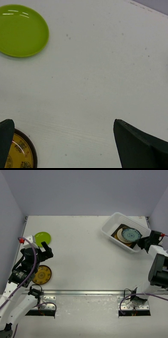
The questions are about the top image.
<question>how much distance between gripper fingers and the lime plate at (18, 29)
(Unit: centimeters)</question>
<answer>~35.6 cm.</answer>
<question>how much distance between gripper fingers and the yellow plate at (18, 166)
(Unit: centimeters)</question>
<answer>~23.6 cm.</answer>
